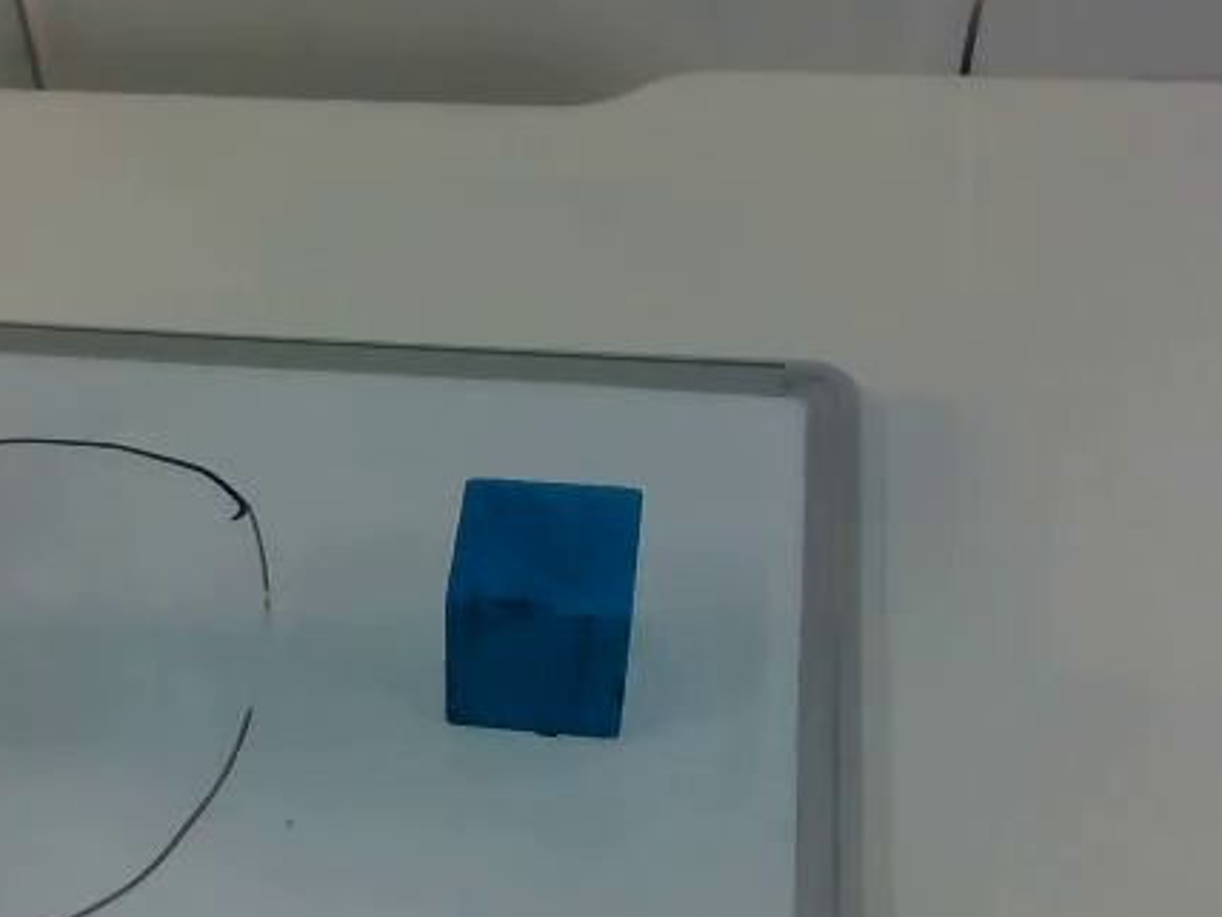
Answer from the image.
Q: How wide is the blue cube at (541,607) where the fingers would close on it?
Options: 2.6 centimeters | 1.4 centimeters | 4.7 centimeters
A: 4.7 centimeters
